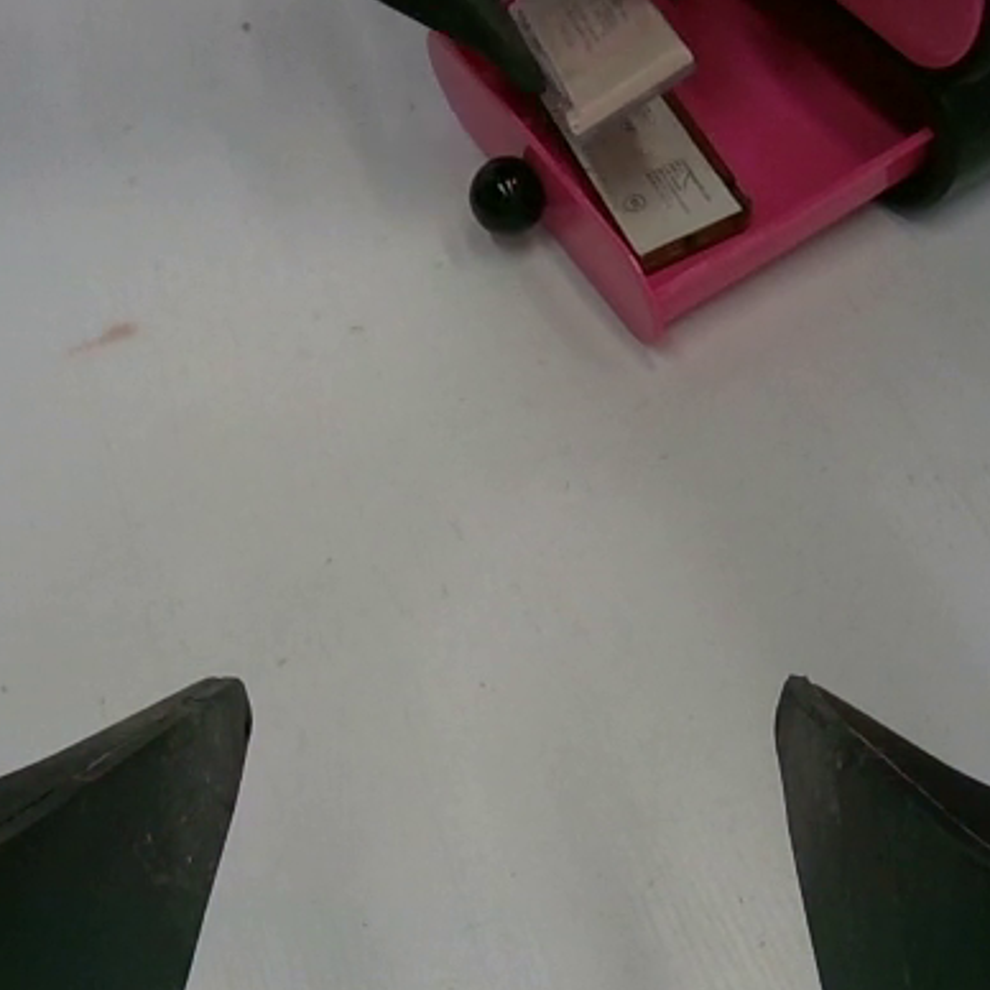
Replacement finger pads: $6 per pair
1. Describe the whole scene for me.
A pale, lightly scuffed surface fills most of the view, with two dark gripper fingers reaching in from the bottom corners. At the top, an open pink tray with a round black knob holds a flat, labelled rectangular item. Another dark finger-like part is next to a second pale, block-like item above it.
2. how much to nudge the hand left or right for the point located at (807, 162)
In centimeters, please. Answer in a sentence.
The left-right offset of the point located at (807, 162) with respect to the end effector is 10.9 cm to the right.
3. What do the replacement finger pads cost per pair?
They cost $6 per pair.
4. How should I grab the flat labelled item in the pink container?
Gently, by its long edges
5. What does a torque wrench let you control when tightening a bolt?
The tightening torque applied
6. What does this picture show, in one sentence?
A wrist-camera view over a whitish surface, with dark gripper fingers at the bottom and an open pink container holding flat boxy items at the top.
7. remaining TCP advance to the point located at (807, 162) (centimeters)? Answer in a sentence.
Counting only the direction the gripper points, the point located at (807, 162) is ahead of the jaw tips by 31.7 cm.
